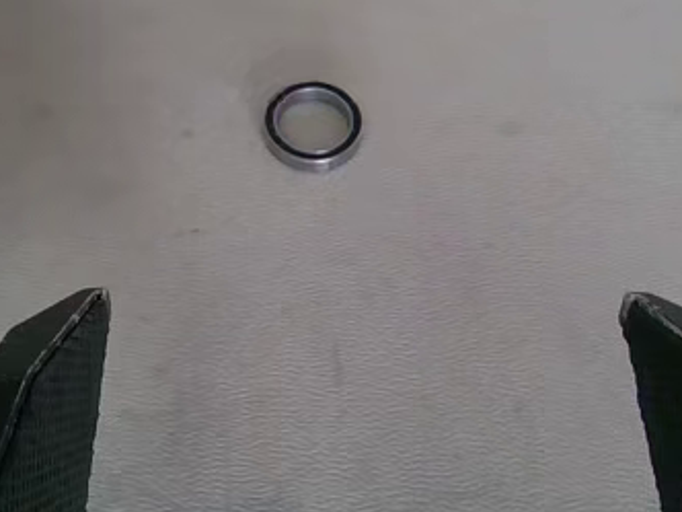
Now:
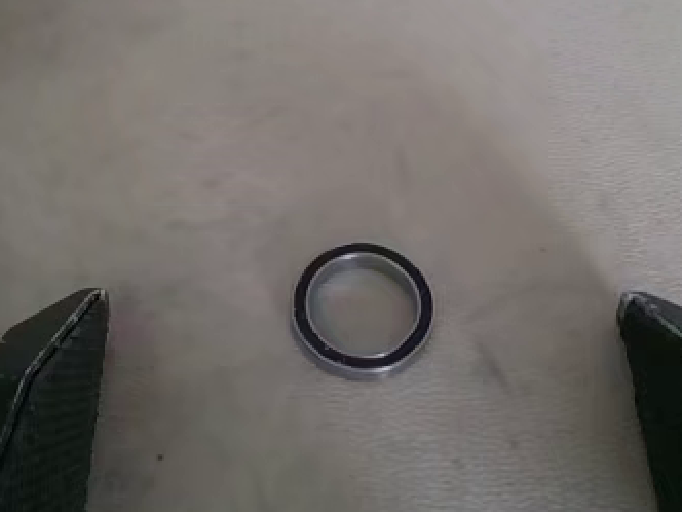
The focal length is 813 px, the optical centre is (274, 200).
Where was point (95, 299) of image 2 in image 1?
on the gripper
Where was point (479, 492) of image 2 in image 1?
out of view
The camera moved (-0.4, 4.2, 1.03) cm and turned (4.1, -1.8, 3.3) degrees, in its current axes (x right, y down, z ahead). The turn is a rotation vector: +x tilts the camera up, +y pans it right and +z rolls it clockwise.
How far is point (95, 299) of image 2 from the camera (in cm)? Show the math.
Same point in image 1: it moves with the camera, so can't triangulate
Depth ≈ 9.3 cm
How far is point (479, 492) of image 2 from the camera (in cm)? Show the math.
Same point in image 1: out of view, so can't triangulate
Depth ≈ 9.9 cm
